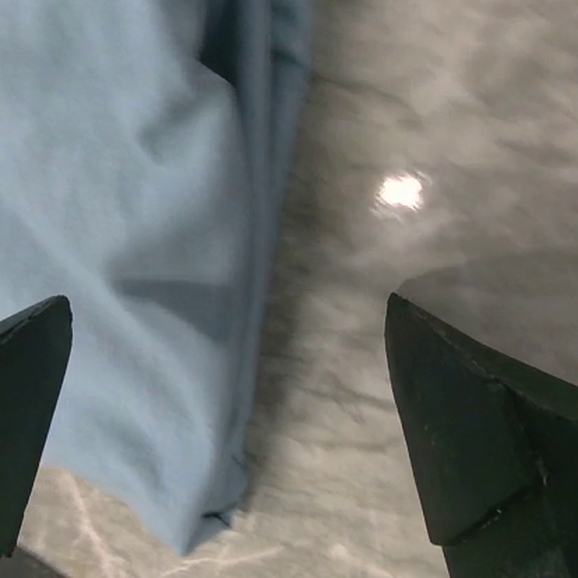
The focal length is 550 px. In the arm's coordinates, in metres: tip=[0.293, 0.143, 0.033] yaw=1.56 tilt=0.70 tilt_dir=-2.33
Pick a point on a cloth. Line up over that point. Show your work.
Cloth: pixel (43, 104)
Spot straight below the gripper: (229, 307)
Offset right in the image ≈ -0.042 m
Offset up in the image ≈ 0.054 m
Image right, in the arm's axes = (cos(yaw), sin(yaw)) = (cos(1.56), sin(1.56)) = (0.011, 1.000)
Image up, in the arm's axes = (-sin(yaw), cos(yaw)) = (-1.000, 0.011)
Move = offset right × image right + offset up × image up = -0.042 × (0.011, 1.000) + 0.054 × (-1.000, 0.011) = (-0.054, -0.041) m
Target = tip + move = (0.293, 0.143) + (-0.054, -0.041) = (0.239, 0.102) m
Distance to move = √((-0.054)² + (-0.041)²) = 0.068 m
Lined up before moving (within 0.02 m)? 0.068 ≥ 0.02, so no
